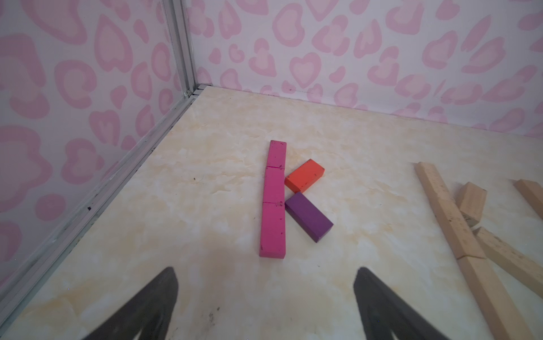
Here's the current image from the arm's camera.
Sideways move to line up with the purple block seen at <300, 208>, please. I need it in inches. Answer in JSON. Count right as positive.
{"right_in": 1.8}
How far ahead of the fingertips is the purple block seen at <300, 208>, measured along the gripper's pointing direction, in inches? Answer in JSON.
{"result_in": 5.3}
